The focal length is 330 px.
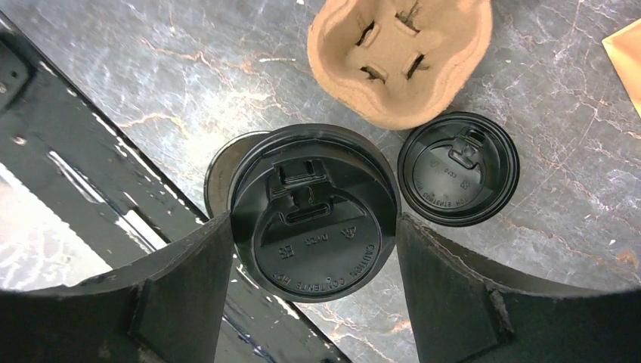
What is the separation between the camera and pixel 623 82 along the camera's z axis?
10.56 inches

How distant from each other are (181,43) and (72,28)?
10.9 centimetres

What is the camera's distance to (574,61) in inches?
10.66

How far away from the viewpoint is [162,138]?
32.1cm

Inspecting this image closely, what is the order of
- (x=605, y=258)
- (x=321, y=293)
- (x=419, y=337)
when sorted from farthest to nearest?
(x=605, y=258)
(x=321, y=293)
(x=419, y=337)

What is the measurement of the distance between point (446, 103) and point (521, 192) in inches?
5.56

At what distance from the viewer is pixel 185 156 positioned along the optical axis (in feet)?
1.06

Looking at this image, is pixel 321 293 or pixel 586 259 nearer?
pixel 321 293

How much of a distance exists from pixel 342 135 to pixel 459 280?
8.3 centimetres

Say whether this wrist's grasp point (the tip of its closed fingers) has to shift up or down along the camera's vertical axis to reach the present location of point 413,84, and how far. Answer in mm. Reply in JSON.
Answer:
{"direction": "up", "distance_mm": 91}

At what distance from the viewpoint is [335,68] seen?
227 mm

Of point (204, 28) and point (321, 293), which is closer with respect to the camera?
point (321, 293)

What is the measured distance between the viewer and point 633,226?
290mm

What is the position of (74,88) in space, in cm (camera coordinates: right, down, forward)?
(-24.4, -9.4, 32.3)

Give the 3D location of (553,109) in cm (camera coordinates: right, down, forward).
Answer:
(20.2, -6.3, 27.9)

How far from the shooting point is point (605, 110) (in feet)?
0.90

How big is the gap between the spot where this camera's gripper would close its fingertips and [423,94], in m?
0.13

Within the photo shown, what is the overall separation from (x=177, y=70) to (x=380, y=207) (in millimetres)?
256

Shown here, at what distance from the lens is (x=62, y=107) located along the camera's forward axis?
12.78 inches

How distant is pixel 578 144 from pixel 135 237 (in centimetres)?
43.2

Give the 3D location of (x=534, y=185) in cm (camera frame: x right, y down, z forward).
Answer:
(19.4, 0.3, 29.2)

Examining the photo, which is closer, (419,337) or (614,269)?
(419,337)

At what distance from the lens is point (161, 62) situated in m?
0.31

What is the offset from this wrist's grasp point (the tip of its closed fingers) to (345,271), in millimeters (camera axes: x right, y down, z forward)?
(15, 26, 7)

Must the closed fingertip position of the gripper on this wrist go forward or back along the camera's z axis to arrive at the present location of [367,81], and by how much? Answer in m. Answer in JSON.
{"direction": "forward", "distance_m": 0.079}

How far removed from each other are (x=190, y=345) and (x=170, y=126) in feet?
0.88

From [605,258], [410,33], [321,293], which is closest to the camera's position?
[321,293]
